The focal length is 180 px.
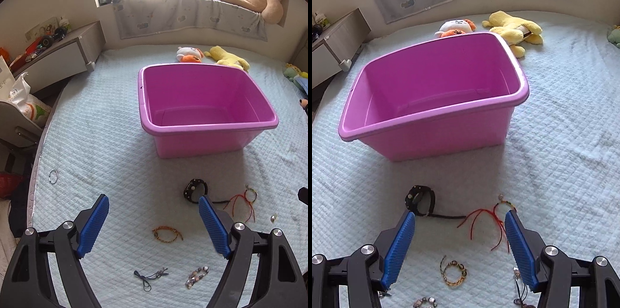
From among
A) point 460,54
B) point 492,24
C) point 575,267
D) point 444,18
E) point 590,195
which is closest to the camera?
point 575,267

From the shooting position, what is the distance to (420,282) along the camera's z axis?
31.5 cm

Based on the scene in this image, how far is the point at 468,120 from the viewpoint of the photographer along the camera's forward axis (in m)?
0.307

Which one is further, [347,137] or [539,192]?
[539,192]

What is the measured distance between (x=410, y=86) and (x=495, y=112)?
30.6 cm

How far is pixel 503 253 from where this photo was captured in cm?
32.5

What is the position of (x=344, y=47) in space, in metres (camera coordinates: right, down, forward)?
(-0.560, -0.528, 0.605)

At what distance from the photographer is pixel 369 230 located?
381 mm

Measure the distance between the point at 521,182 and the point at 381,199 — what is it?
1.123ft

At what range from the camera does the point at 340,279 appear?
54 mm

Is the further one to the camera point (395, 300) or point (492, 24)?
point (492, 24)

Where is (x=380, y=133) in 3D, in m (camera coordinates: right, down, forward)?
(-0.154, -0.040, 0.301)

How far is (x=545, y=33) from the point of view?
2.154 ft

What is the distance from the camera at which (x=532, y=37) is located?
1.961ft

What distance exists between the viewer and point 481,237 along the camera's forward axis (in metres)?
0.345

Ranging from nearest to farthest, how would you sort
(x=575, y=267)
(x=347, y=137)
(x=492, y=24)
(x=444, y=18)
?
(x=575, y=267)
(x=347, y=137)
(x=492, y=24)
(x=444, y=18)

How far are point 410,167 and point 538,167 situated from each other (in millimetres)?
312

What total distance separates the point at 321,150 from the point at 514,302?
2.537 ft

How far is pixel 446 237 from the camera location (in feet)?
1.169

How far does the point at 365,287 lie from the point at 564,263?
0.088m

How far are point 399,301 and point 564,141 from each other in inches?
22.12

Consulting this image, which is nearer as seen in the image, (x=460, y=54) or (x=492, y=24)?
(x=460, y=54)

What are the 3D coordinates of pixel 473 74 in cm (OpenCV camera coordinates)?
(2.2, -22.3, 47.5)
